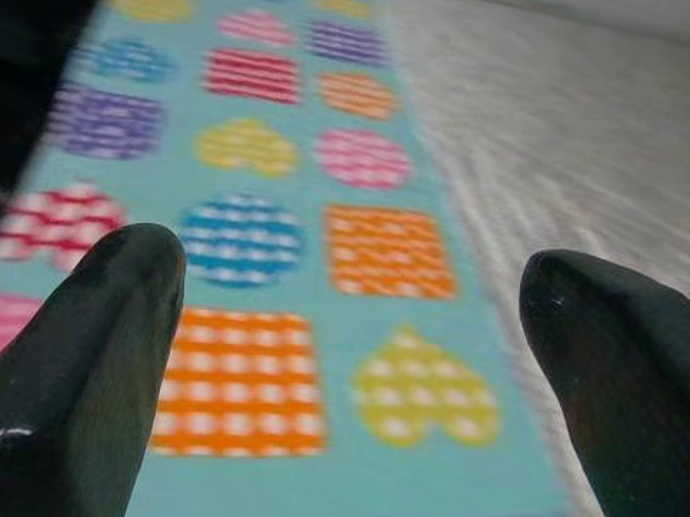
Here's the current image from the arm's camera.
Q1. Given the surface at (477, 302) and the surface at (530, 280), return the one farther from the camera.
A1. the surface at (477, 302)

Q2. Given the surface at (20, 292) and the surface at (645, 463), return the one farther from the camera.
A2. the surface at (20, 292)

Q3. Given the surface at (132, 143) and the surface at (417, 353), return the one farther from the camera.
A3. the surface at (132, 143)

Q4. Can you tell how far the surface at (315, 353) is from the camera? Answer in centimeters.
A4. approximately 50.9 cm

Q5. Quick check: how far is the surface at (645, 463) from the surface at (477, 302)? Answer in centimeters.
A5. approximately 54.2 cm

